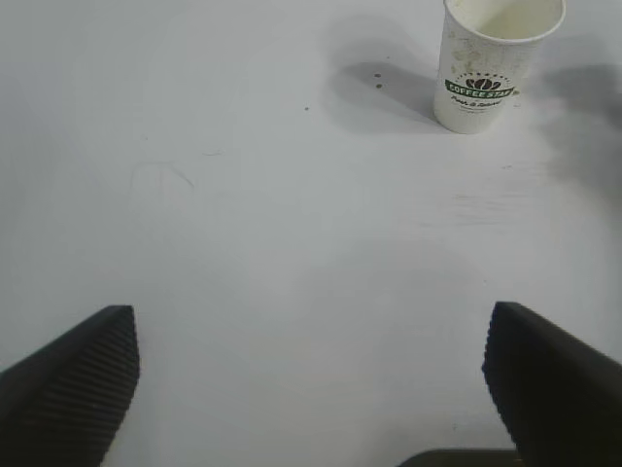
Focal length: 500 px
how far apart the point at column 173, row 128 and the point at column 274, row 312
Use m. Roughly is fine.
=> about 0.21 m
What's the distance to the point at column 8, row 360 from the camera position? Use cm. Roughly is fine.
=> about 37 cm
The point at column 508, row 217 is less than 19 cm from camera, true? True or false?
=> false
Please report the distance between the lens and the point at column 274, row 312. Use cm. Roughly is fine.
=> about 38 cm
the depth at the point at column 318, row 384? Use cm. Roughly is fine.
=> about 36 cm
